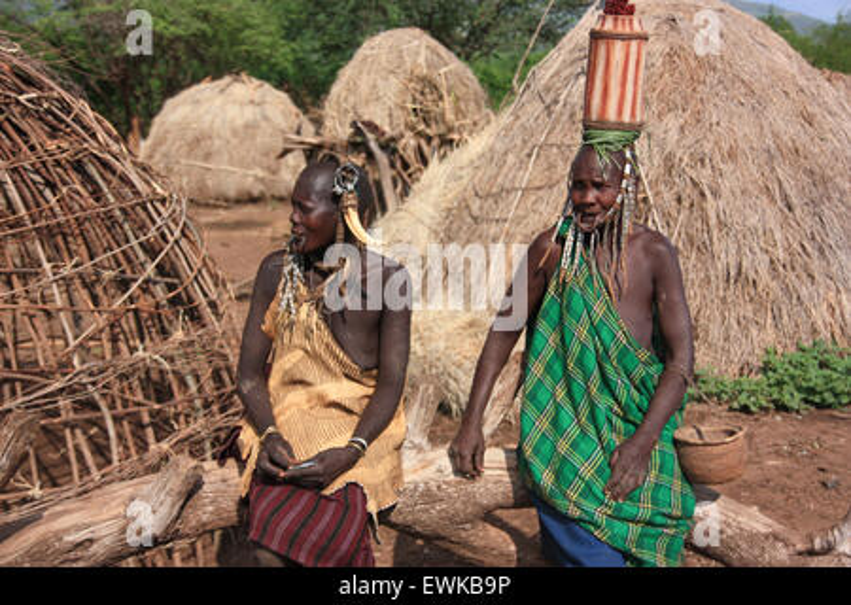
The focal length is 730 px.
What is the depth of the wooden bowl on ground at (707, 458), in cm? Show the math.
Opposite edges: (676, 448), (748, 448)
Actual span: about 22.0 cm
Apparent span = 748 - 676 = 72 px
Depth = focal length * actual span / apparent span = 730 * 22.0 / 72 = 223.1 cm
